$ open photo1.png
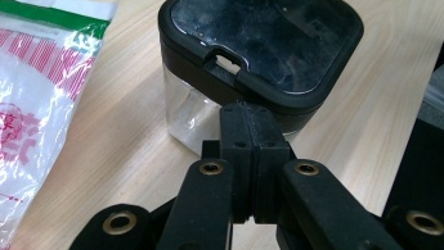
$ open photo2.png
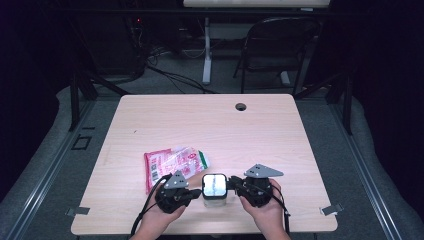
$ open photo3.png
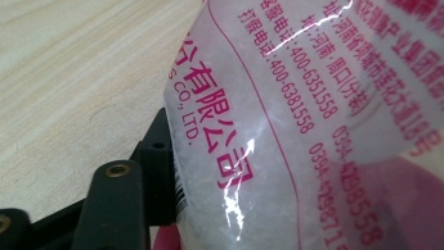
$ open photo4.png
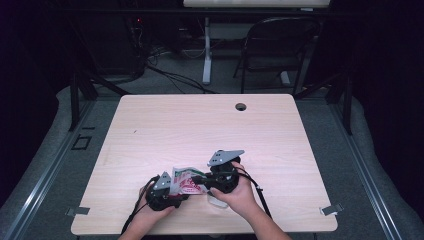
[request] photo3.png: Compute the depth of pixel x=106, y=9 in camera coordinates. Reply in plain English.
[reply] The range from the camera to pixel x=106, y=9 is 5.6 in.
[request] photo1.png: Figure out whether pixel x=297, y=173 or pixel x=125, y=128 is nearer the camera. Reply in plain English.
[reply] For pixel x=125, y=128 versus pixel x=297, y=173, closer to the camera is pixel x=297, y=173.
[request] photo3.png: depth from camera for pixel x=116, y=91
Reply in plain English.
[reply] The z-distance from the camera to pixel x=116, y=91 is 4.7 in.
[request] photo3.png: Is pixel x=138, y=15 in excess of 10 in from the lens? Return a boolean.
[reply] false
